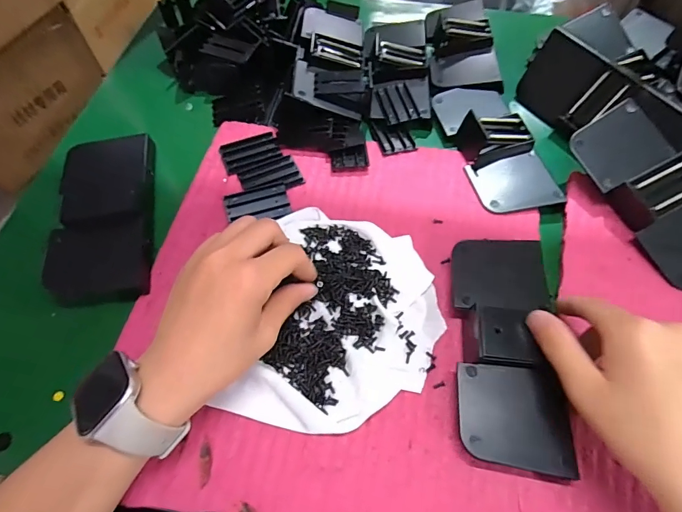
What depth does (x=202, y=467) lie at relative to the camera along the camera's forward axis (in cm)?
26.1

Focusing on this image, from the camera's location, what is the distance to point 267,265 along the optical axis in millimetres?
241

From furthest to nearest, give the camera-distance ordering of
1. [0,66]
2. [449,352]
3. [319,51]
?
[0,66] > [319,51] > [449,352]

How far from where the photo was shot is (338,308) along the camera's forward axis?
308mm

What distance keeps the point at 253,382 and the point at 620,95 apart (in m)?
0.401

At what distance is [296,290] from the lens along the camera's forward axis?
11.38 inches

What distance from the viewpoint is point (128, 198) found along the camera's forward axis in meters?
0.346

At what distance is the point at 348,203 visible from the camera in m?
0.363

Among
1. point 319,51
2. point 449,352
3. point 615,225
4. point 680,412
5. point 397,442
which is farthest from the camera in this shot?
point 319,51

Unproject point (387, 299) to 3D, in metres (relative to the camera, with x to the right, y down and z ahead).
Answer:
(0.036, 0.033, 0.312)

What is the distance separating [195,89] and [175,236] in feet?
0.616

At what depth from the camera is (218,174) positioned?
374 mm

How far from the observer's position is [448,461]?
0.862 ft

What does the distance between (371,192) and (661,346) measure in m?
0.238

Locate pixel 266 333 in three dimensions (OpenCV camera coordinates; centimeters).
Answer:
(-4.8, 5.0, 25.9)

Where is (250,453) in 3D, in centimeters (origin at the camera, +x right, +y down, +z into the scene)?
(-6.0, 13.0, 26.5)

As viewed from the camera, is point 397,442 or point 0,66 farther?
point 0,66

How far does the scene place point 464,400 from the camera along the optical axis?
0.865 ft

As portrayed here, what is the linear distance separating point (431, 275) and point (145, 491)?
247 mm

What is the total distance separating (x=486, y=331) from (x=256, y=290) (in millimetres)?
156

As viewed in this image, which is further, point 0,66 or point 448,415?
point 0,66

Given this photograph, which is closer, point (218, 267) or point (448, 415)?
point (218, 267)

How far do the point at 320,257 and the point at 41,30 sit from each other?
128.1 centimetres
